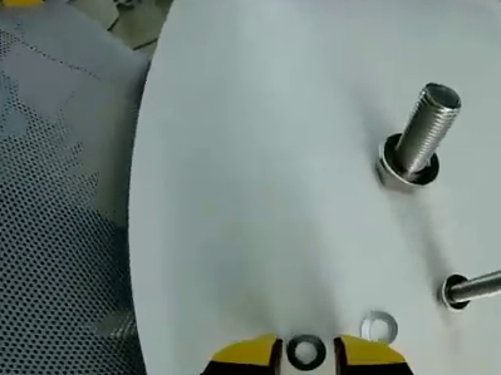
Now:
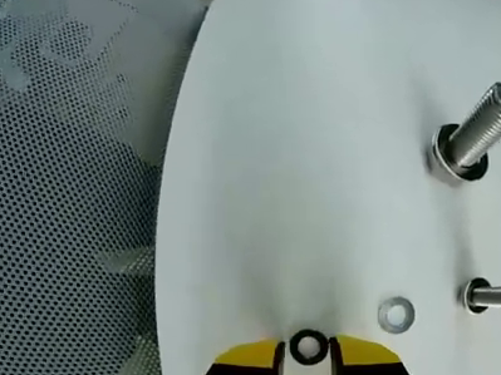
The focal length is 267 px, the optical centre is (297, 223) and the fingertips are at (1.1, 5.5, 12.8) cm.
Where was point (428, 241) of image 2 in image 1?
[395, 251]
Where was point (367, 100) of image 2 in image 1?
[311, 127]
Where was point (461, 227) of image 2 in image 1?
[425, 230]
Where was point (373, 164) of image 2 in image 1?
[326, 188]
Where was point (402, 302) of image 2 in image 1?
[382, 316]
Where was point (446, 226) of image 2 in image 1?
[410, 232]
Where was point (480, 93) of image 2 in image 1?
[420, 97]
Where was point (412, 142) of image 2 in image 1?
[361, 158]
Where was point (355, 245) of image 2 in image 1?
[324, 269]
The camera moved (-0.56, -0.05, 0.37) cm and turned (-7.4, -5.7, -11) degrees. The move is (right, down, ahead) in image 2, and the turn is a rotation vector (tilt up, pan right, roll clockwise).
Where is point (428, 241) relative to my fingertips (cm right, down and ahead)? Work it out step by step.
In image 1: (395, 251)
Lens distortion: too large to triangulate
Depth ≈ 13.5 cm
Right of the camera ≈ 7.3 cm
Down from the camera ≈ 1.0 cm
Offset = (right, down, depth) - fingertips = (7.3, 1.0, 13.5) - (1.1, 5.5, 12.8) = (6.2, -4.5, 0.7) cm
If I closed now, would that point be between the fingertips? no
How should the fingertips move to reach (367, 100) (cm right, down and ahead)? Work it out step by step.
In image 1: (311, 127)
Lens distortion: too large to triangulate
Depth ≈ 15.8 cm
Right of the camera ≈ 4.6 cm
Down from the camera ≈ -8.0 cm
Offset = (right, down, depth) - fingertips = (4.6, -8.0, 15.8) - (1.1, 5.5, 12.8) = (3.5, -13.5, 3.0) cm
If I closed now, would that point be between the fingertips? no
